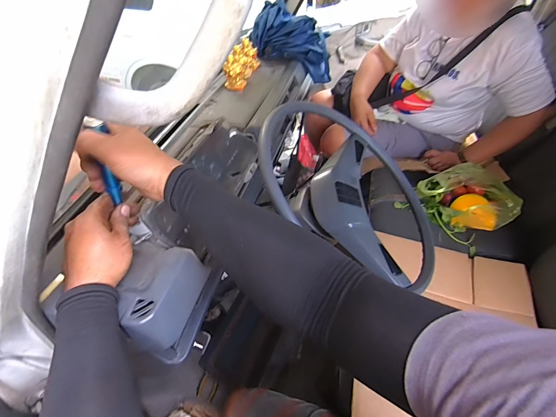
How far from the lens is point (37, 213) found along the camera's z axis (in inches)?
9.74

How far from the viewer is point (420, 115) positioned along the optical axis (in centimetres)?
112.3

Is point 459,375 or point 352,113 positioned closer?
point 459,375

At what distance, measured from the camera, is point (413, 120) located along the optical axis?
114.5cm

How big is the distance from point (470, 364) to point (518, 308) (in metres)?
0.70

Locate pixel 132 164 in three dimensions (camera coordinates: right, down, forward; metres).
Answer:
(-0.170, -0.052, 0.356)

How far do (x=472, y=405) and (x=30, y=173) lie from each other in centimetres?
33.8

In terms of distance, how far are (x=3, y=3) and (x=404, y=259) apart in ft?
2.85

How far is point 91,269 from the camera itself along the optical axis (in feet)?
1.22

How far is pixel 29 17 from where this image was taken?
0.15 metres

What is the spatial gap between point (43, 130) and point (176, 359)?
410 mm

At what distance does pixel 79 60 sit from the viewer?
177 millimetres

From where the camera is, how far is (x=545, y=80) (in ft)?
2.90

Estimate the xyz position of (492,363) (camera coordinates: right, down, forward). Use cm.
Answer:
(13.8, 10.0, 19.6)

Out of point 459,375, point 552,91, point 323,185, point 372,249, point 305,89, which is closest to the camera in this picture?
point 459,375

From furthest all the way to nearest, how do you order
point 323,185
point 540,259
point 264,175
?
point 540,259, point 323,185, point 264,175

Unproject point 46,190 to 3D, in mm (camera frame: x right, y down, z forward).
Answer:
(-179, -14, 235)

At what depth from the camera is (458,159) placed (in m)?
1.10

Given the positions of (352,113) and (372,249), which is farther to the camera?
(352,113)

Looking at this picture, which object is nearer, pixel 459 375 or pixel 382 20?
pixel 459 375

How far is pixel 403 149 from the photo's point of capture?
1202 millimetres

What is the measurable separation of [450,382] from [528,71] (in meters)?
1.06

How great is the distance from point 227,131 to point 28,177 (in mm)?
524
